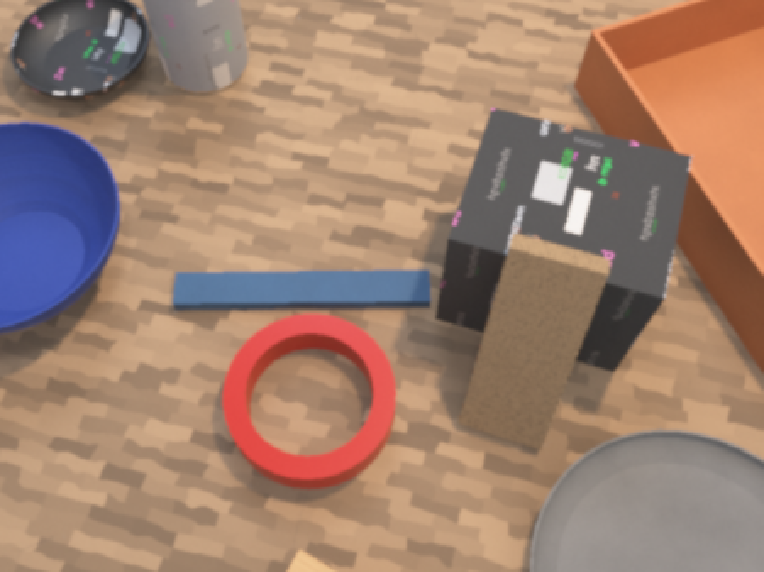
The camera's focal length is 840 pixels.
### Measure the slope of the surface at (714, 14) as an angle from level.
Approx. 90°.

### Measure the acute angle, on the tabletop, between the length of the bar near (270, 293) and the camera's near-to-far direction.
Approx. 88°.

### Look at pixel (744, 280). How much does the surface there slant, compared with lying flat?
Approx. 90°.

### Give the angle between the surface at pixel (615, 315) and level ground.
Approx. 90°.

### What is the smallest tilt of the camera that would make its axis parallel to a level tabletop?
Approx. 63°.

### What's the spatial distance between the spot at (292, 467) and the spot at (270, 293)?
Approx. 12.0 cm.

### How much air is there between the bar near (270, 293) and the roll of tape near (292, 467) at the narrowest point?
Approx. 1.5 cm.

